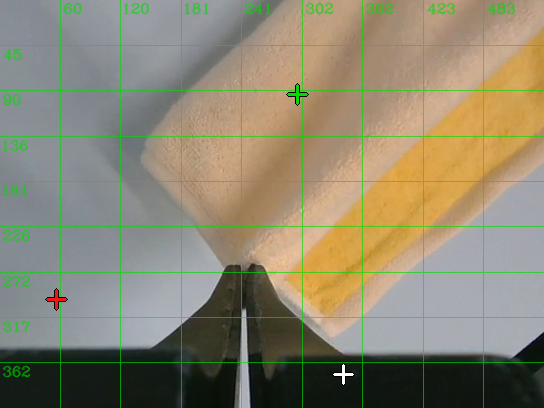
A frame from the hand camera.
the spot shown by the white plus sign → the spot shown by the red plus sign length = 19.4cm
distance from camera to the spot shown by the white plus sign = 3.3cm
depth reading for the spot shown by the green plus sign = 19.4cm
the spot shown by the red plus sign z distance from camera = 19.3cm
